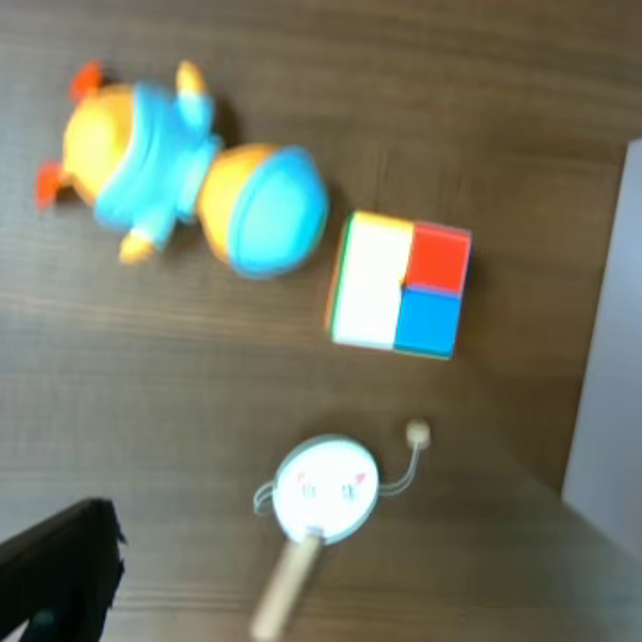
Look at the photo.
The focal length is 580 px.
[INFO] the two-by-two puzzle cube_width: 2.0 in.
[INFO] the two-by-two puzzle cube depth estimate: 9.1 in.
